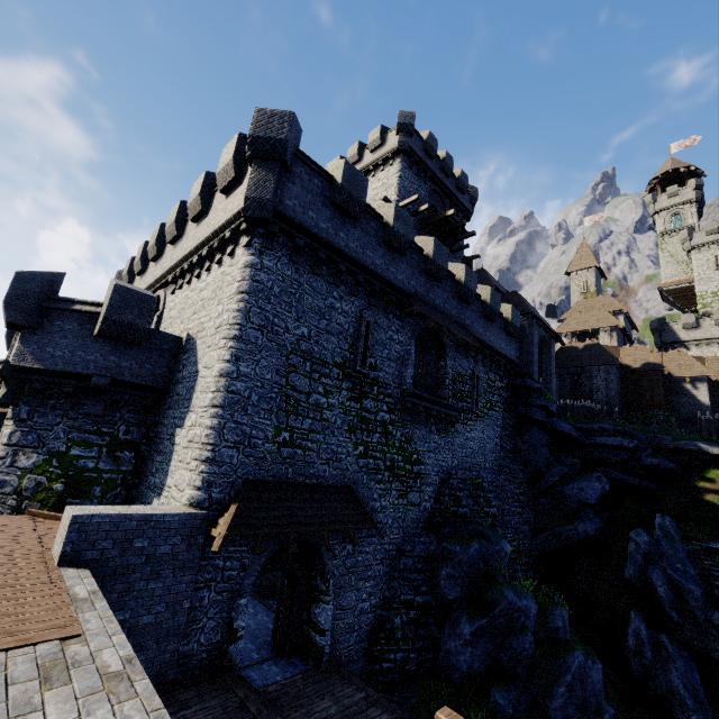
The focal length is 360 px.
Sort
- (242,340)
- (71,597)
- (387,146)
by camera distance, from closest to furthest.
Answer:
(71,597), (242,340), (387,146)

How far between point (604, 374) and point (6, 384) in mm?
40476

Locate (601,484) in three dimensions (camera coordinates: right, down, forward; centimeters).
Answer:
(1536, 795, 2281)

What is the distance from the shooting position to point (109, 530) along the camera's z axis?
319 inches

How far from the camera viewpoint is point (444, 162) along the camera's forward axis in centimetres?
3048

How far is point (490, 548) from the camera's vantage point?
1536 cm

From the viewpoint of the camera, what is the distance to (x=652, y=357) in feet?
112

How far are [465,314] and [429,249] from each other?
14.9ft

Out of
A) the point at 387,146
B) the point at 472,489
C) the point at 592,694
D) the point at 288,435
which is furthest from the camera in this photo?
the point at 387,146

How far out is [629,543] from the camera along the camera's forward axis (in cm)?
1995

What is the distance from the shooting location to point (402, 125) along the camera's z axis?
27.6m

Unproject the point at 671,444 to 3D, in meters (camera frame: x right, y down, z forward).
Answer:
(22.44, 6.10, 25.88)

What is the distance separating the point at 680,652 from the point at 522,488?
30.2 feet

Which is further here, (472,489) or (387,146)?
(387,146)

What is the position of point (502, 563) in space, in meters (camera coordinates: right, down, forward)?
(6.23, 8.87, 15.63)

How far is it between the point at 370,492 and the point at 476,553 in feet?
17.0

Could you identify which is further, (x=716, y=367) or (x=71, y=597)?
(x=716, y=367)

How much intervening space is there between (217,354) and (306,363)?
292cm

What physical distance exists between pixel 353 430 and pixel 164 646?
7.97 meters

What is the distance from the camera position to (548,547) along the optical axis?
21938 mm

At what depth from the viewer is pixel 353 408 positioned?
13891mm

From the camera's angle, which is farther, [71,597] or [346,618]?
[346,618]

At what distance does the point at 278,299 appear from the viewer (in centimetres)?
1196
